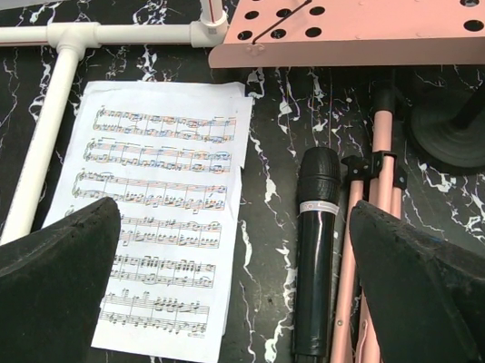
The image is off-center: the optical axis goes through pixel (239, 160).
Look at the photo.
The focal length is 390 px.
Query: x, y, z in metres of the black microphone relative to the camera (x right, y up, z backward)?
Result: (0.082, -0.008, -0.400)
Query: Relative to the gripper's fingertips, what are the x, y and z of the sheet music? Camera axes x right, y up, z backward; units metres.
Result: (-0.095, 0.032, -0.315)
